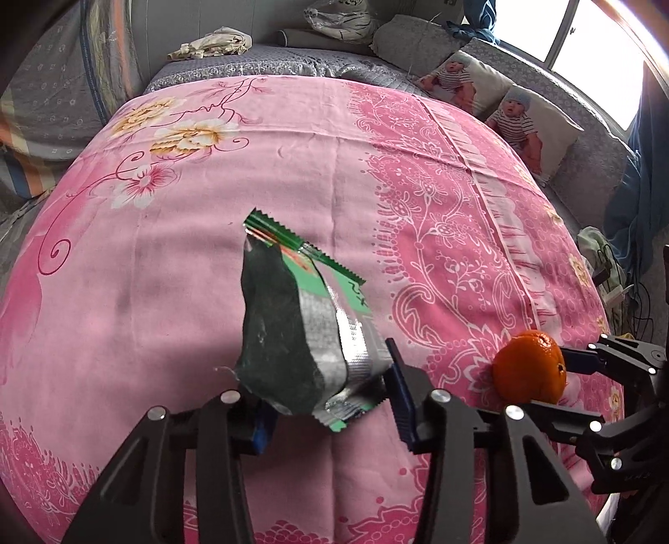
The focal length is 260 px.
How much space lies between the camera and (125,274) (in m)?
0.125

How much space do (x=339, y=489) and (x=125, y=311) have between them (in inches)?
5.94

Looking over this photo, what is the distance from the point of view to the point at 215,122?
0.219 metres

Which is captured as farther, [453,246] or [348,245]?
[453,246]

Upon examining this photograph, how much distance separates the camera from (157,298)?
124 millimetres

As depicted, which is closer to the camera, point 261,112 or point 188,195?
point 188,195

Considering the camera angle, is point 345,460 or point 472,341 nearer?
point 345,460

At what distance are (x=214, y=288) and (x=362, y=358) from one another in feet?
0.316

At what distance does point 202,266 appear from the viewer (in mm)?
139

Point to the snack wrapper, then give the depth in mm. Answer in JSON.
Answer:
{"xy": [301, 335], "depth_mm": 74}

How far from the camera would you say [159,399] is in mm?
96

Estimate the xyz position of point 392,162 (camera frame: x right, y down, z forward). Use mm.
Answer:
(55, -116, 222)

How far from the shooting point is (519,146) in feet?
2.349

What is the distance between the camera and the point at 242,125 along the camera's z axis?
22.0cm

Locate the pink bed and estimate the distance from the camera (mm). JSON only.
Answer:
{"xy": [126, 293], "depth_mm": 120}

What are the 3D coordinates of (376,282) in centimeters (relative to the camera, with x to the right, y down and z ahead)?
(2.6, -0.1, 15.5)

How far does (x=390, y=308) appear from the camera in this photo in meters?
0.148

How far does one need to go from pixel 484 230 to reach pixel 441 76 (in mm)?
1231

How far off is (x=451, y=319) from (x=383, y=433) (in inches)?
3.28
